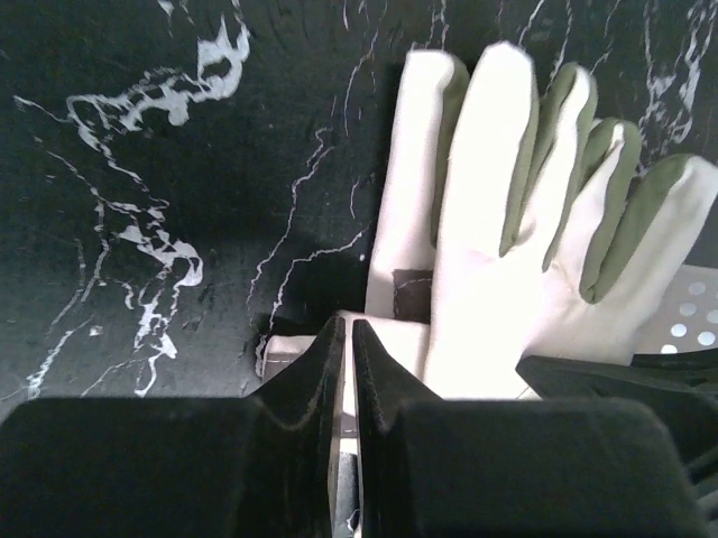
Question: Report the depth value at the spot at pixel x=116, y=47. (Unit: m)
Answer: About 0.137 m.

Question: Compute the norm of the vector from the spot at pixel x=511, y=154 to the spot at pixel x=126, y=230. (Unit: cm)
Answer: About 15.1 cm.

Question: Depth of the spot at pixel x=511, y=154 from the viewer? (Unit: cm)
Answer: That's 18.2 cm.

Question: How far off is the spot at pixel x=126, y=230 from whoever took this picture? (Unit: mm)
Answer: Close to 149 mm.

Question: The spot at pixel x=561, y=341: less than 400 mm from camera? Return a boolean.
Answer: true

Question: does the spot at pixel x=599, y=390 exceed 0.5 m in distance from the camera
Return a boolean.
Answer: false

